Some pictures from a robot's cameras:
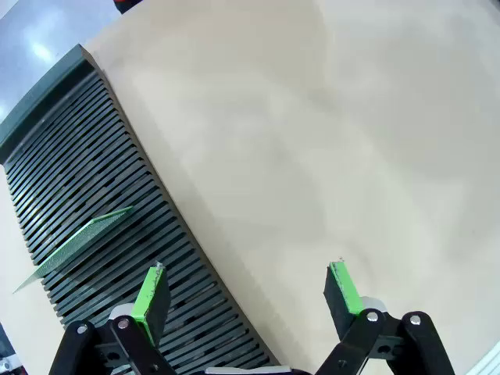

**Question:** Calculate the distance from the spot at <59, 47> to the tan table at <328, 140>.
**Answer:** about 208.2 cm

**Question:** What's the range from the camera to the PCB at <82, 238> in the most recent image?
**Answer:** about 22.4 cm

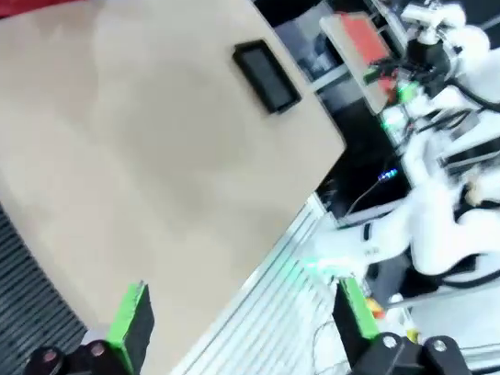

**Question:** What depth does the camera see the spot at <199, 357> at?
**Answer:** about 60.2 cm

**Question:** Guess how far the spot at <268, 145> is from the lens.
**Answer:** about 72.2 cm

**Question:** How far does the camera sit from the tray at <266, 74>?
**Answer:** about 78.0 cm

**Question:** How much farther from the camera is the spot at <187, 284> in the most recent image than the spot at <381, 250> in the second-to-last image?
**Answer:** 24.0 cm

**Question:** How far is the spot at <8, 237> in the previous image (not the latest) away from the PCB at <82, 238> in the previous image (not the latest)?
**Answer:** about 17.7 cm

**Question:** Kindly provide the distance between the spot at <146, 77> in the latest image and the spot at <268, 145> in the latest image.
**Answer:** about 30.1 cm

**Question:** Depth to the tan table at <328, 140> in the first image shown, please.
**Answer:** about 25.2 cm

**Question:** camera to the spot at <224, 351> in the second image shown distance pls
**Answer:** about 64.1 cm

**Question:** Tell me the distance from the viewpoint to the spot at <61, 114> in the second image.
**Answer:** about 41.8 cm

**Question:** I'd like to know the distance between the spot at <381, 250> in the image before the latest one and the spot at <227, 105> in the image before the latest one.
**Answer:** about 20.0 cm

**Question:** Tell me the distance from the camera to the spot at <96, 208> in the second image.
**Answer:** about 41.7 cm

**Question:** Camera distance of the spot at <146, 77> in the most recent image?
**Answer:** about 54.8 cm

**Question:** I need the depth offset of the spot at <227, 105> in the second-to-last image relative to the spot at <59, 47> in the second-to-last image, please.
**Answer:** about -119.7 cm

